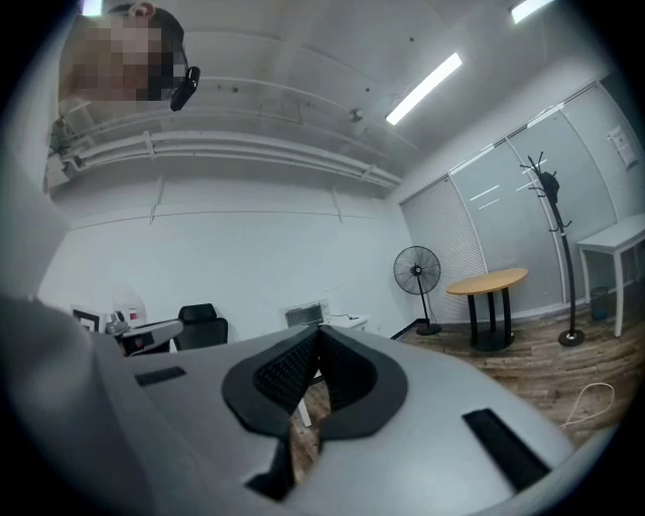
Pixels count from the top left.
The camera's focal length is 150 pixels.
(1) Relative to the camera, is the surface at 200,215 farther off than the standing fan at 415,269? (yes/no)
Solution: No.
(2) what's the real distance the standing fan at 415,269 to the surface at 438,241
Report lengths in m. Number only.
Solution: 0.64
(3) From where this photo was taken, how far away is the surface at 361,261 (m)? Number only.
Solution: 2.23
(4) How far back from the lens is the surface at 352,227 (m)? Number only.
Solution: 2.35
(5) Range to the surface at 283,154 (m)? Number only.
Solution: 1.62
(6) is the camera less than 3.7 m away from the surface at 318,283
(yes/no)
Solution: Yes.
